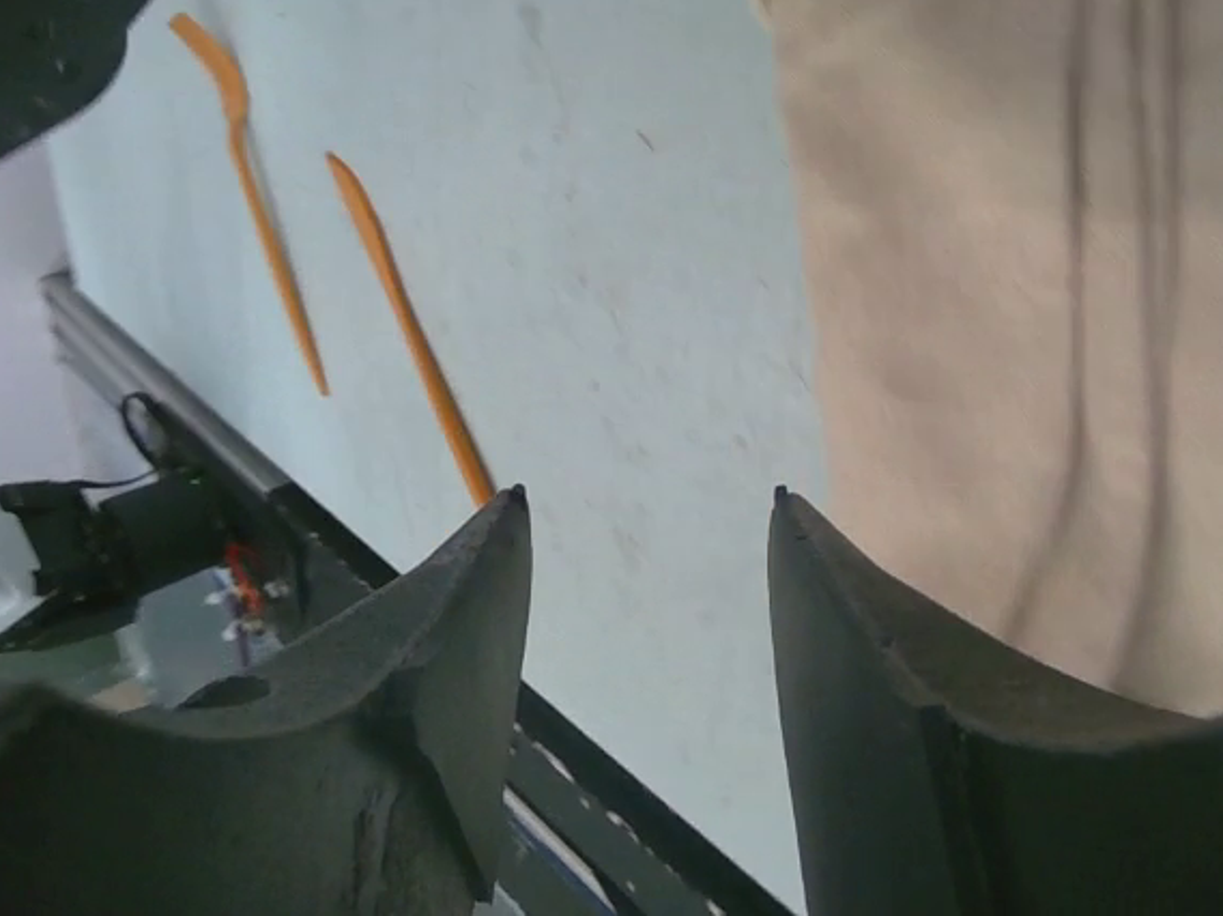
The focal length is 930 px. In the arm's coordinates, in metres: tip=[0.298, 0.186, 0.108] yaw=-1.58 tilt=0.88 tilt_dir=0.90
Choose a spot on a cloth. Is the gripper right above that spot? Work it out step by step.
Cloth: pixel (1172, 104)
Where the gripper would land: (913, 370)
Gap right in the picture ≈ 0.037 m
Gap up in the picture ≈ 0.058 m
Picture right, in the arm's axes = (cos(yaw), sin(yaw)) = (cos(-1.58), sin(-1.58)) = (-0.009, -1.000)
Picture up, in the arm's axes = (-sin(yaw), cos(yaw)) = (1.000, -0.009)
Move = gap right × picture right + gap up × picture up = 0.037 × (-0.009, -1.000) + 0.058 × (1.000, -0.009) = (0.058, -0.038) m
Target = tip + move = (0.298, 0.186) + (0.058, -0.038) = (0.356, 0.148) m
Distance to move = √(0.058² + (-0.038)²) = 0.069 m
Lined up (within 0.02 m)? 0.069 ≥ 0.02, so no
